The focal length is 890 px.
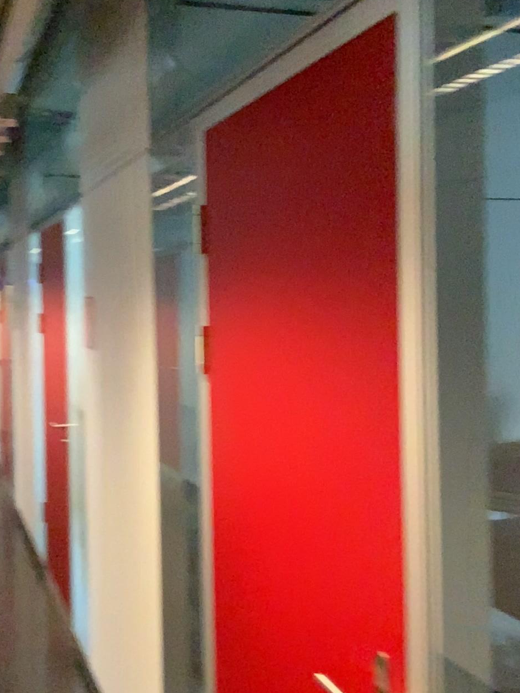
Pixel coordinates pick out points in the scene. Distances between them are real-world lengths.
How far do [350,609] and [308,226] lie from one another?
0.65 metres

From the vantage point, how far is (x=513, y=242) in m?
4.55

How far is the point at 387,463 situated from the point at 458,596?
0.71 feet

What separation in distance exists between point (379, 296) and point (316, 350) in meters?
0.24

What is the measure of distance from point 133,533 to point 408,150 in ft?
6.56

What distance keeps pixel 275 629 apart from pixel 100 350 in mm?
1471

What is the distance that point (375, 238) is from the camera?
1.35m

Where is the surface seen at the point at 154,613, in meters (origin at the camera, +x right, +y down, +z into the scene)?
(-0.33, 0.82, 2.76)

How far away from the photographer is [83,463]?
10.8 ft

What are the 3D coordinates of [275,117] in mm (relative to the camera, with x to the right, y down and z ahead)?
(29, -437, 1683)

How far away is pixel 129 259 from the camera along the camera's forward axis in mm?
2832

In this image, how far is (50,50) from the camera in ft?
13.6

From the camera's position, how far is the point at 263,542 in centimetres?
183

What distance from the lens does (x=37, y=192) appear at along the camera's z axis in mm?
4306

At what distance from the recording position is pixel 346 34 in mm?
1412

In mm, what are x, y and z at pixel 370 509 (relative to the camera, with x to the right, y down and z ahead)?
(169, 248, 1382)

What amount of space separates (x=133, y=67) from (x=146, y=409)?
1082 millimetres

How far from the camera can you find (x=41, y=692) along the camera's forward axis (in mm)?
3751
